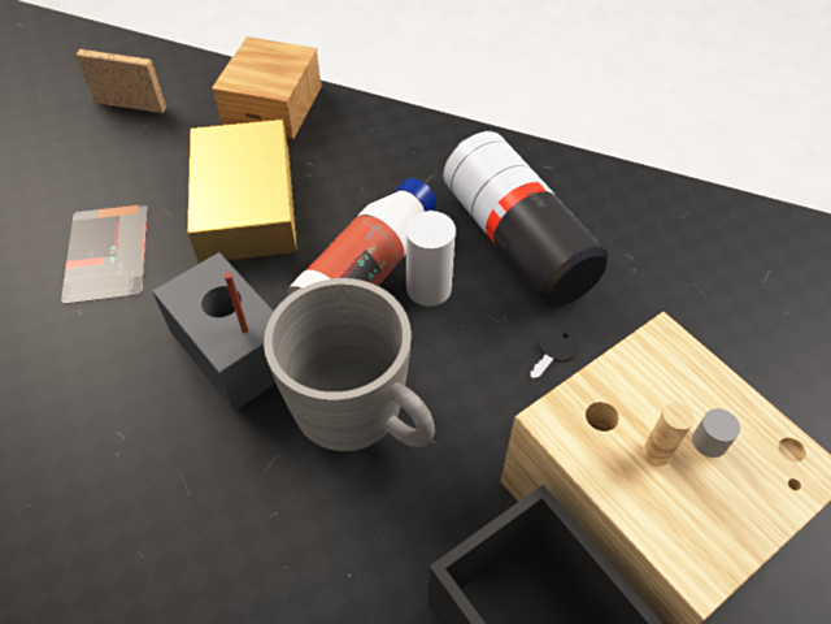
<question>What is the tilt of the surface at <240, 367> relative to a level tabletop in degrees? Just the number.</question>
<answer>89</answer>
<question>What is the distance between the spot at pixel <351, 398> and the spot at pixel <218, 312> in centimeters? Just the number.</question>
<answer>14.1</answer>
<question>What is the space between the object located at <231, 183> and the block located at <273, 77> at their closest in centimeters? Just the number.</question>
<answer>1.5</answer>
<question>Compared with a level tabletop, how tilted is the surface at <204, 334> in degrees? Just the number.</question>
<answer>0</answer>
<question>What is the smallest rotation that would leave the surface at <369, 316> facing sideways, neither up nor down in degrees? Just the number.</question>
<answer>5</answer>
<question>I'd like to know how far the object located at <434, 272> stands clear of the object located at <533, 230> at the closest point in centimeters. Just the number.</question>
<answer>3.6</answer>
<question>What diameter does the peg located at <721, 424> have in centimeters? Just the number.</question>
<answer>1.7</answer>
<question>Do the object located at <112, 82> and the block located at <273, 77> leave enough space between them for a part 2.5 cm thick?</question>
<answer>Yes.</answer>
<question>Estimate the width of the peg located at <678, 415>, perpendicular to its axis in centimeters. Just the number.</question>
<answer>1.4</answer>
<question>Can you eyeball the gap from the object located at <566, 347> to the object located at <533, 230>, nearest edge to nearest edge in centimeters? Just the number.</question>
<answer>1.5</answer>
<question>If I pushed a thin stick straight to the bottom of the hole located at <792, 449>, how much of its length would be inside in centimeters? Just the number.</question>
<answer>0.5</answer>
